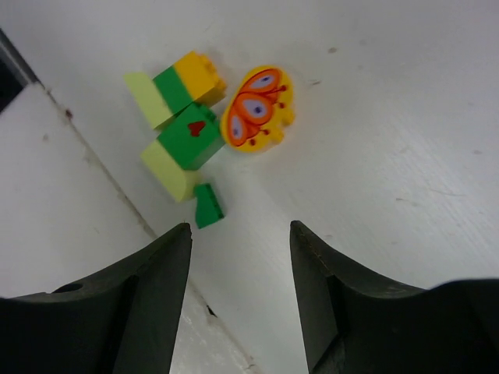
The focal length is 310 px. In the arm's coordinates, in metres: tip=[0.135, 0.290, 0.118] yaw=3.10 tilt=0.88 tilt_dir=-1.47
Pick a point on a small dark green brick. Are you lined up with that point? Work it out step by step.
Small dark green brick: pixel (208, 206)
Going straight down, the gripper lands at: (265, 211)
Gap right in the picture ≈ -0.043 m
Gap up in the picture ≈ 0.004 m
Picture right, in the arm's axes = (cos(yaw), sin(yaw)) = (cos(3.10), sin(3.10)) = (-0.999, 0.042)
Picture up, in the arm's axes = (-sin(yaw), cos(yaw)) = (-0.042, -0.999)
Move = gap right × picture right + gap up × picture up = -0.043 × (-0.999, 0.042) + 0.004 × (-0.042, -0.999) = (0.043, -0.006) m
New position = tip + move = (0.135, 0.290) + (0.043, -0.006) = (0.178, 0.284) m
Length of the move = √(0.043² + (-0.006)²) = 0.043 m
Lined up (within 0.02 m)? 0.043 ≥ 0.02, so no
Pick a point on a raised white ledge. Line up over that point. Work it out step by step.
Raised white ledge: pixel (54, 234)
Going straight down, the gripper lands at: (265, 211)
Gap right in the picture ≈ -0.195 m
Gap up in the picture ≈ -0.022 m
Picture right, in the arm's axes = (cos(yaw), sin(yaw)) = (cos(3.10), sin(3.10)) = (-0.999, 0.042)
Picture up, in the arm's axes = (-sin(yaw), cos(yaw)) = (-0.042, -0.999)
Move = gap right × picture right + gap up × picture up = -0.195 × (-0.999, 0.042) + (-0.022) × (-0.042, -0.999) = (0.196, 0.014) m
New position = tip + move = (0.135, 0.290) + (0.196, 0.014) = (0.331, 0.304) m
Length of the move = √(0.196² + 0.014²) = 0.196 m
Lined up to begin with (within 0.02 m)? 0.196 ≥ 0.02, so no
